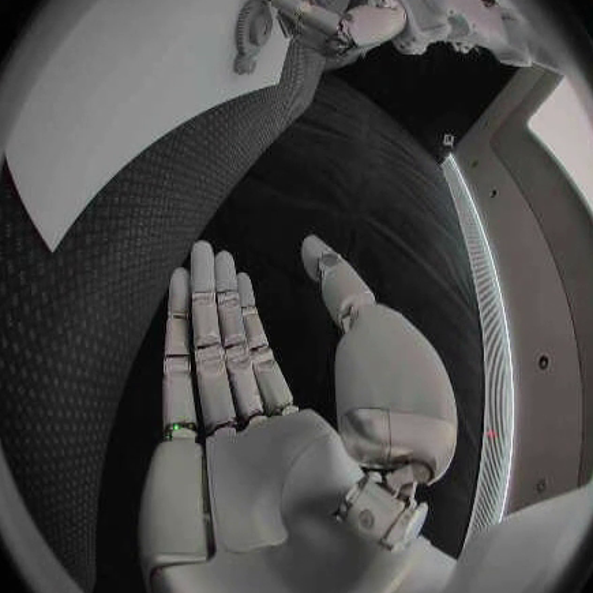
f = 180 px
[INFO] pixel (175, 151) depth (from camera): 14 cm.
[INFO] pixel (175, 151)–pixel (251, 105) distance: 16 cm.
[INFO] nearer item, pixel (236, 169) vs pixel (232, 128): Pixel (232, 128).
[INFO] d(pixel (201, 203), pixel (236, 169)): 10 cm.
[INFO] measured distance pixel (232, 128) to pixel (251, 108): 5 cm.
[INFO] pixel (251, 105) depth (from camera): 23 cm.
